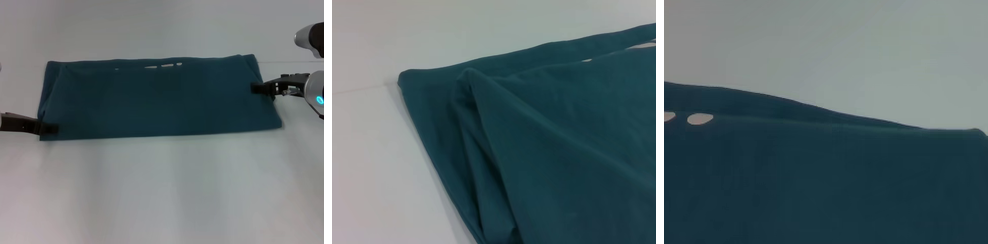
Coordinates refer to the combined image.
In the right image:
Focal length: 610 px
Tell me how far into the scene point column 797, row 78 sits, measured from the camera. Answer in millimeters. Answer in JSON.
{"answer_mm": 399}
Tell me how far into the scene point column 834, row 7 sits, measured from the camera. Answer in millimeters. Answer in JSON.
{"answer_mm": 460}
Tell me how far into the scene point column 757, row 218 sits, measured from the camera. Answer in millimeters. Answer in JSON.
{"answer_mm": 317}
